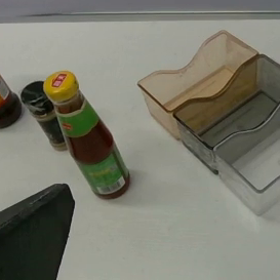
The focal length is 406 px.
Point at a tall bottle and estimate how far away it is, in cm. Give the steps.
Pixel: (89, 138)
Endpoints: (66, 146), (104, 124)
Apparent size = √((104 − 66)² + (146 − 124)²) = 44 px
True size ≈ 4.7 cm
Depth = focal length × true size / apparent size = 406 × 4.7 / 44 = 43.4 cm
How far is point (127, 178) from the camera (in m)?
0.52
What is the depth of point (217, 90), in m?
0.61
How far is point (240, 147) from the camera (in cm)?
50.2
